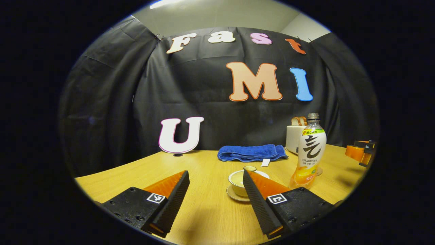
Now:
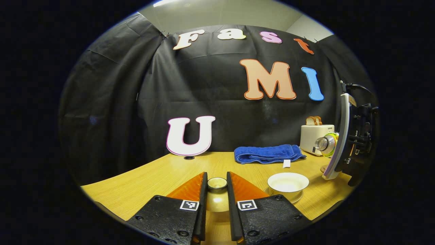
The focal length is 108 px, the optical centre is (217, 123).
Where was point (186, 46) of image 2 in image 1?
[178, 50]
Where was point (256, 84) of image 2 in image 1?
[241, 86]
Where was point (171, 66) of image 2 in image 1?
[164, 70]
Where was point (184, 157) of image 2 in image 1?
[173, 154]
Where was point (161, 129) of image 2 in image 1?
[154, 129]
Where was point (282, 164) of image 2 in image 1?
[261, 163]
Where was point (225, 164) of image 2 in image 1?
[208, 161]
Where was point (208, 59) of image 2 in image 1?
[198, 63]
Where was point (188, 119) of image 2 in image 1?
[179, 120]
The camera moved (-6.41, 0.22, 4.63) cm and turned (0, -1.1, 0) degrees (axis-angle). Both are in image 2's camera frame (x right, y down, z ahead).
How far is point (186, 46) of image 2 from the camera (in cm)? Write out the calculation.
Same point in image 1: (178, 50)
Lens distortion: too large to triangulate
Estimated depth ≈ 66.0 cm
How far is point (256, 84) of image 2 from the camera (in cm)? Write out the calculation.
Same point in image 1: (241, 86)
Lens distortion: too large to triangulate
Estimated depth ≈ 57.3 cm
